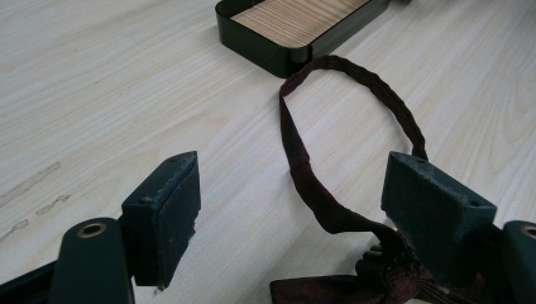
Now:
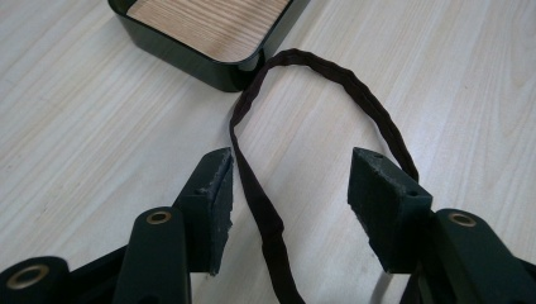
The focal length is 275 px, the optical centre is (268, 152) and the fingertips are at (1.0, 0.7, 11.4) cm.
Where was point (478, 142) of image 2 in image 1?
[484, 142]
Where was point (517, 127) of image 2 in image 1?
[521, 138]
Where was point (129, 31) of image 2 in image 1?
[222, 30]
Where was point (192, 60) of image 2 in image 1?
[261, 48]
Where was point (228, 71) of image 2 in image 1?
[284, 55]
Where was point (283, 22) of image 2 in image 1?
[331, 34]
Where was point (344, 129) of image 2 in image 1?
[367, 115]
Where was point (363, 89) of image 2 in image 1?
[385, 87]
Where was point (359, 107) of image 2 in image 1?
[381, 101]
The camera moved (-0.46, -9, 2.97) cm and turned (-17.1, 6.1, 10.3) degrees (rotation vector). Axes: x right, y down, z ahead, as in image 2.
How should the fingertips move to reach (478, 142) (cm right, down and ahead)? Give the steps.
In image 1: (484, 142)
Lens distortion: small
With the camera's turn undone = (484, 142) rotated by (17.1, -6.1, -10.3) degrees = (442, 24)
Disparity in y = 24 - 142 = -118 px
Pixels from centre = 24 - 152 = -128 px
Depth = (focal length * move down - pixels from centre * move ahead) / disparity = (275 * (-9) - (-128) * 2.97) / (-118) = (-2475 - (-380.16)) / (-118) = -2094.84 / (-118) = 17.8 cm
Right of the camera ~ 13.8 cm
Down from the camera ~ -0.6 cm
Offset = (right, down, depth) - fingertips = (13.8, -0.6, 17.8) - (1.0, 0.7, 11.4) = (12.8, -1.3, 6.4) cm
Between the fingers? no
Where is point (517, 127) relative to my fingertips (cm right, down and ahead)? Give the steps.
In image 1: (521, 138)
Lens distortion: small
With the camera's turn undone = (521, 138) rotated by (17.1, -6.1, -10.3) degrees = (476, 14)
Disparity in y = 14 - 127 = -113 px
Pixels from centre = 14 - 152 = -138 px
Depth = (focal length * move down - pixels from centre * move ahead) / disparity = (275 * (-9) - (-138) * 2.97) / (-113) = (-2475 - (-409.86)) / (-113) = -2065.14 / (-113) = 18.3 cm
Right of the camera ~ 16.8 cm
Down from the camera ~ -1.7 cm
Offset = (right, down, depth) - fingertips = (16.8, -1.7, 18.3) - (1.0, 0.7, 11.4) = (15.8, -2.4, 6.9) cm
Between the fingers? no
